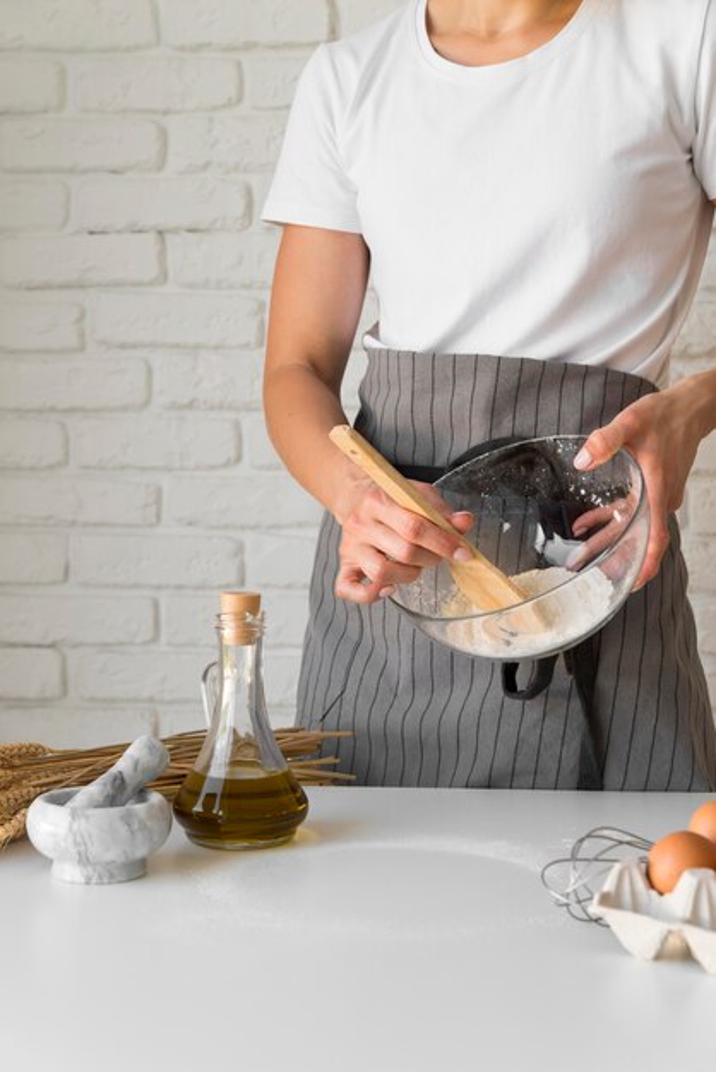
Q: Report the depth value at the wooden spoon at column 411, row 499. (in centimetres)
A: 175 centimeters
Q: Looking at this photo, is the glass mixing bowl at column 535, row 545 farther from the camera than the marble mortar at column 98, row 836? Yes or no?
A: yes
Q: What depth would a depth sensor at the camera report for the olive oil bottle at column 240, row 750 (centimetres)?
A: 171 centimeters
